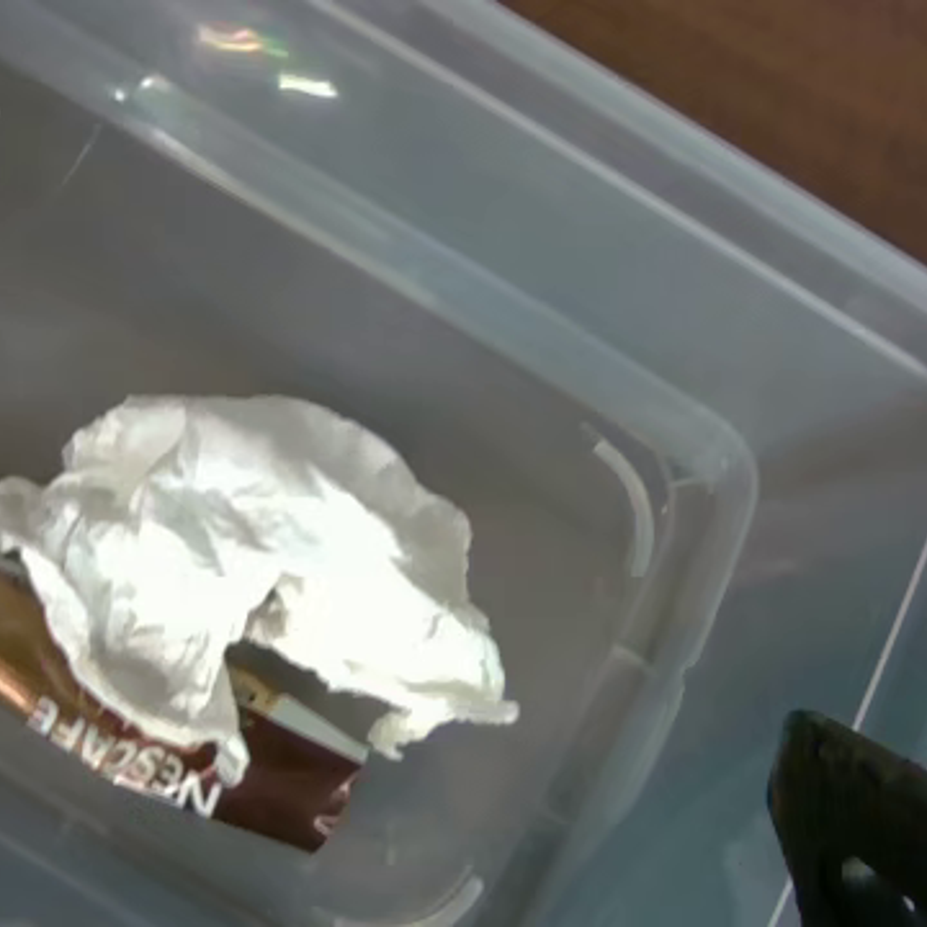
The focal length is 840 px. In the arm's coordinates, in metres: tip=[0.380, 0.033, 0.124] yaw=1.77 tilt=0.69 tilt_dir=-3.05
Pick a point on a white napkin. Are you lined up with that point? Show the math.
White napkin: at (230, 524)
Going straight down, the gripper lands at: (328, 707)
Offset right in the image ≈ -0.022 m
Offset up in the image ≈ 0.038 m
Image right, in the arm's axes = (cos(yaw), sin(yaw)) = (cos(1.77), sin(1.77)) = (-0.198, 0.980)
Image up, in the arm's axes = (-sin(yaw), cos(yaw)) = (-0.980, -0.198)
Move = offset right × image right + offset up × image up = -0.022 × (-0.198, 0.980) + 0.038 × (-0.980, -0.198) = (-0.033, -0.029) m
Goal = tip + move = (0.380, 0.033) + (-0.033, -0.029) = (0.347, 0.004) m
Distance to move = √((-0.033)² + (-0.029)²) = 0.044 m
Lined up (within 0.02 m)? 0.044 ≥ 0.02, so no
